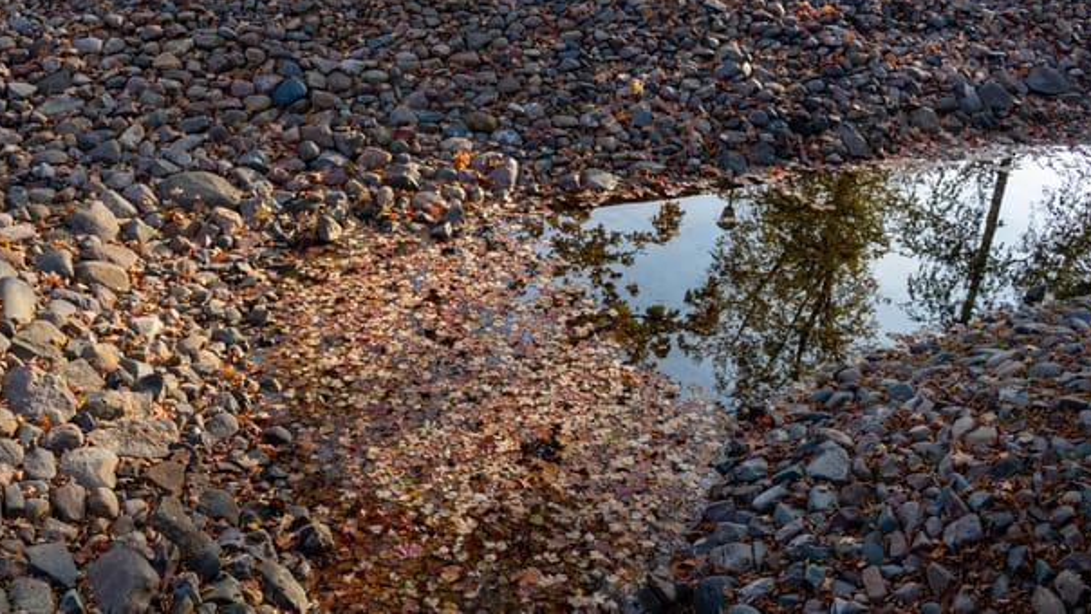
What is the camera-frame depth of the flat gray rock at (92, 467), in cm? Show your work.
Edges: (59, 465), (118, 465)
Real span across the line of sight ≈ 36.9 cm
Span in the image = 118 - 59 = 59 px
Focal length ≈ 970 px
Depth = focal length × real span / span in the image = 970 × 36.9 / 59 = 606.7 cm
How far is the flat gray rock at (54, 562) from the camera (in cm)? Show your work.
Edges: (26, 547), (77, 575)
Real span across the line of sight ≈ 31.9 cm
Span in the image = √((77 - 26)² + (575 - 547)²) = 58 px
Depth = focal length × real span / span in the image = 970 × 31.9 / 58 = 533.5 cm
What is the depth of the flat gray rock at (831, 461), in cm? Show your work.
Edges: (805, 469), (850, 469)
Real span across the line of sight ≈ 29.6 cm
Span in the image = 850 - 805 = 45 px
Depth = focal length × real span / span in the image = 970 × 29.6 / 45 = 638.0 cm
